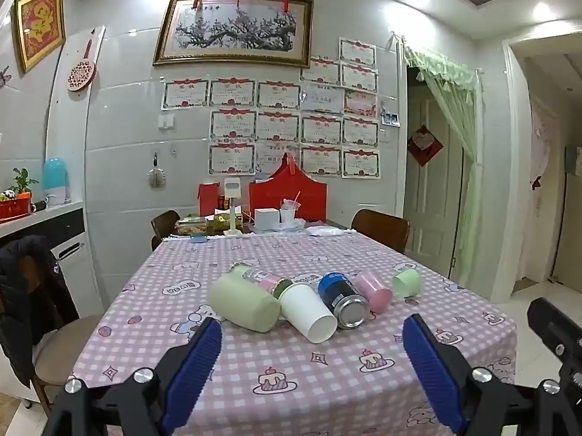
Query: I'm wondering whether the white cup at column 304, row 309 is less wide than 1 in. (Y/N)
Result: N
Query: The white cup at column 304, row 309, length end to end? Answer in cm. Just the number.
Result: 10.6
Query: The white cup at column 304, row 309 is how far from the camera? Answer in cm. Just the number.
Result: 40.9
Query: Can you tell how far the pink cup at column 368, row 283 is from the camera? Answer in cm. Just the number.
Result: 51.2
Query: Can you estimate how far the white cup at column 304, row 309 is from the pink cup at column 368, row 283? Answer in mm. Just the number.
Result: 160
